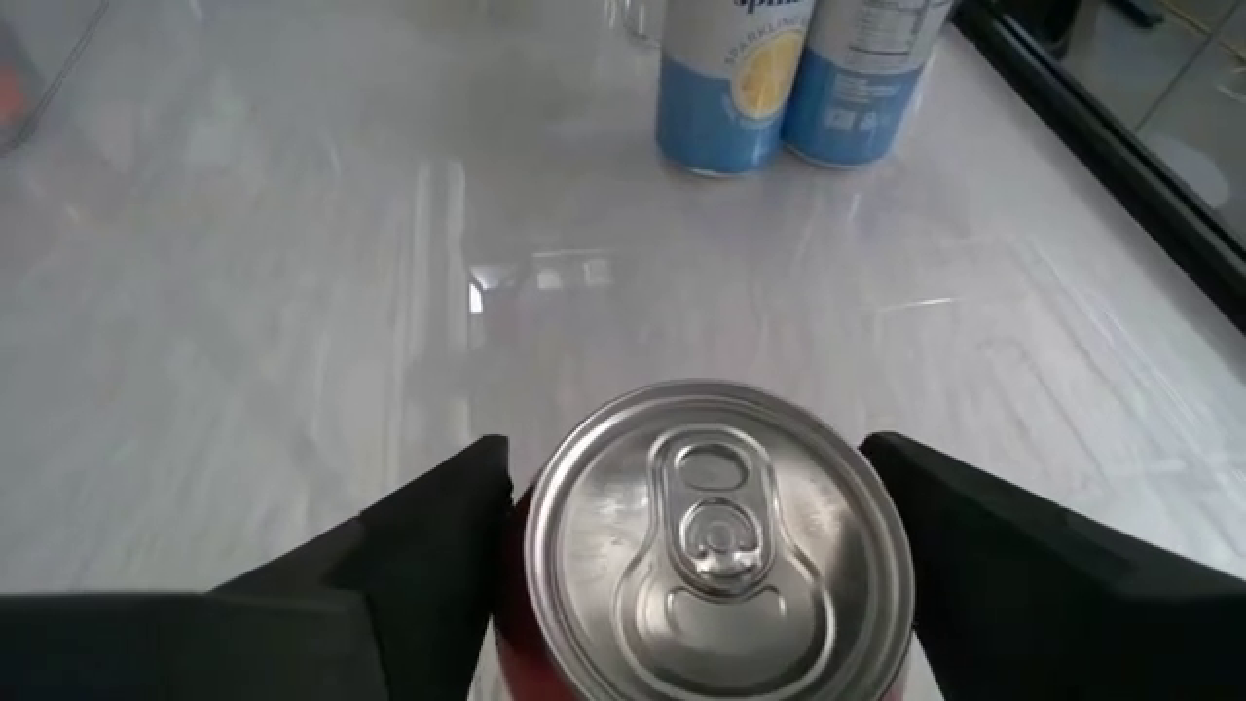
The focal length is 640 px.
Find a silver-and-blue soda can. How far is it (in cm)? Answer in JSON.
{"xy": [732, 39], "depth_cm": 25.6}
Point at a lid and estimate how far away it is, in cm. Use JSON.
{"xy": [715, 546], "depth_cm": 8.6}
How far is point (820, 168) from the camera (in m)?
0.296
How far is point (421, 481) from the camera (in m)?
0.086
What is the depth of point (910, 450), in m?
0.096
